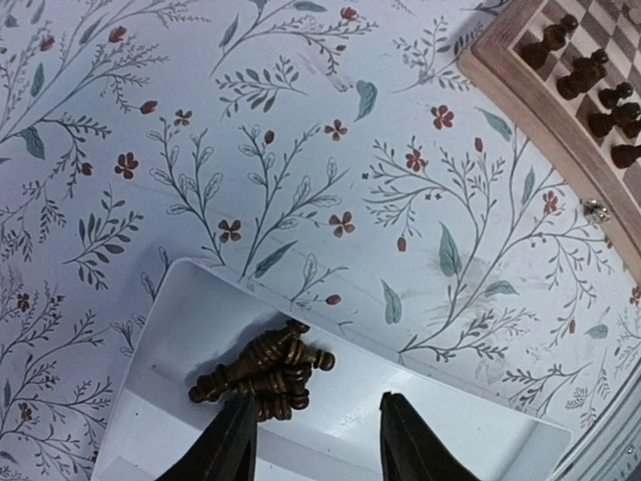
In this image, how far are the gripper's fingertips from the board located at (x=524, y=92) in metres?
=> 0.206 metres
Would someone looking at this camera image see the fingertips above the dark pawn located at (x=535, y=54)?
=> no
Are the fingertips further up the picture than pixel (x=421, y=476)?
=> yes
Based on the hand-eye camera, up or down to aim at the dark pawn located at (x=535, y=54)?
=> up
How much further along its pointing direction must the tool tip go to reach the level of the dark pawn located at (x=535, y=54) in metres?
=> 0.141 metres
